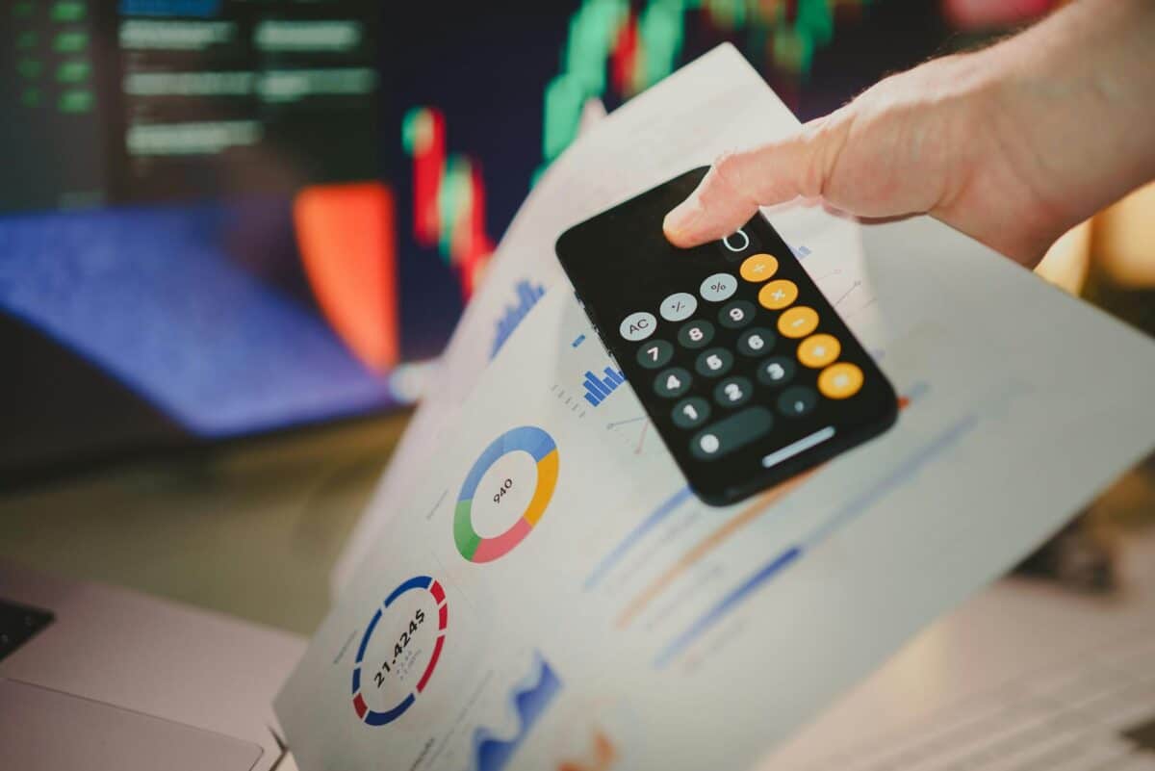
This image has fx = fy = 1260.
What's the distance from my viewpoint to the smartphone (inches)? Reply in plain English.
From the viewpoint of this photo, the smartphone is 19.3 in away.

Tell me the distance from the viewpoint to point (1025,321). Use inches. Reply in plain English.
In camera coordinates, point (1025,321) has a depth of 17.6 in.

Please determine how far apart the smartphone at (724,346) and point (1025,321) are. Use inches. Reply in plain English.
The segment joining the smartphone at (724,346) and point (1025,321) has a length of 4.4 in.

